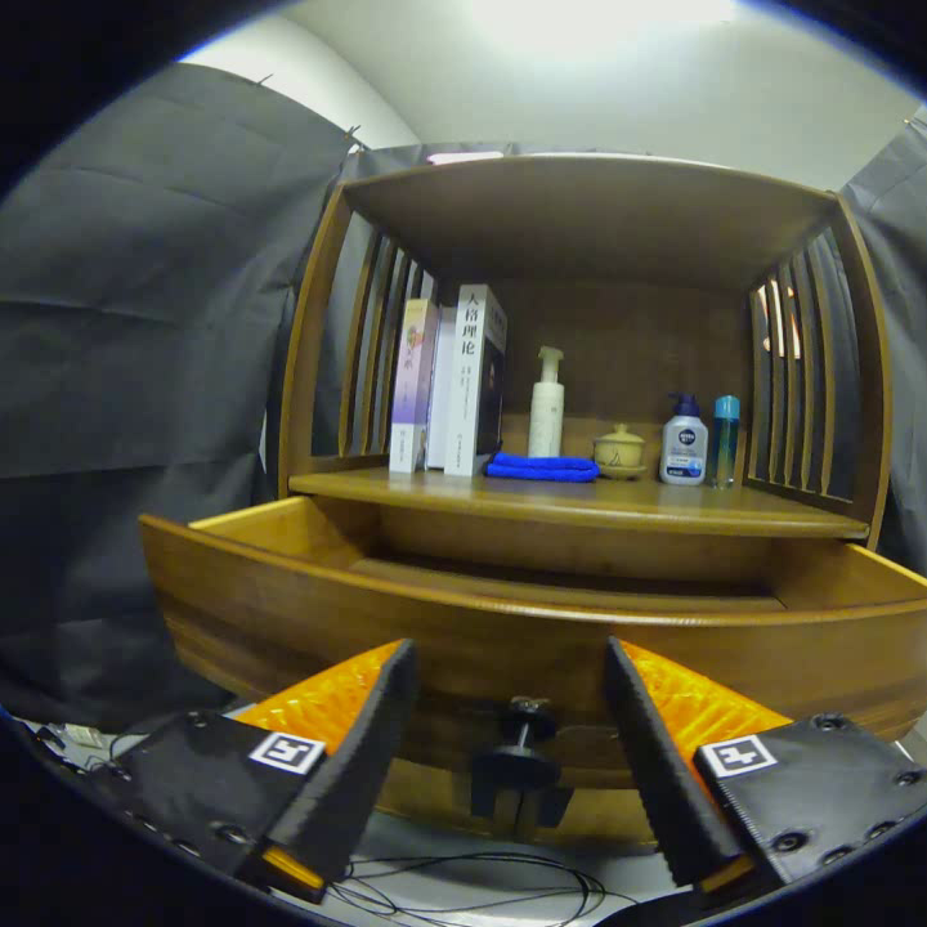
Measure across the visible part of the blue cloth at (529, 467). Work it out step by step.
Physical size ≈ 13.3 cm
Edge pixels: (487, 465), (598, 471)
Size in the image = √((598 − 487)² + (471 − 465)²) = 111 px
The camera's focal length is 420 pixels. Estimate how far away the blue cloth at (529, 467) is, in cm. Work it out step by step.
Distance from the camera = focal length × physical size ÷ size in the image = 420 × 13.3 ÷ 111 = 50.3 cm
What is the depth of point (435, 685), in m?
0.165
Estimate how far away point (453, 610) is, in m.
0.158
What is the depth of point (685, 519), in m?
0.303
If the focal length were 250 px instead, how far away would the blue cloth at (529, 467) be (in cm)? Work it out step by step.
Distance from the camera = focal length × physical size ÷ size in the image = 250 × 13.3 ÷ 111 = 30.0 cm
